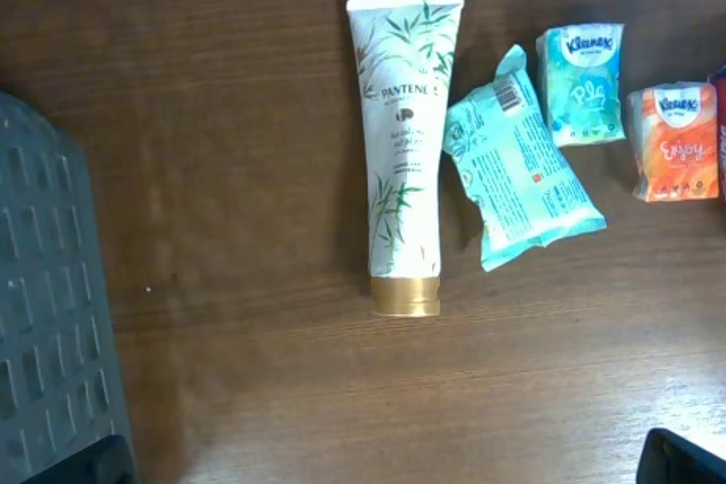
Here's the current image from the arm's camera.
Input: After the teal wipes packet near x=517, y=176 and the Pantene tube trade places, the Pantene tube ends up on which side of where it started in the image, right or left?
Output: right
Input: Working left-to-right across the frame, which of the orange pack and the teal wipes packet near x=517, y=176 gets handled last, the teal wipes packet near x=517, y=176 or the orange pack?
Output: the orange pack
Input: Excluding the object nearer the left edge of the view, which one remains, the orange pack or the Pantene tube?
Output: the orange pack
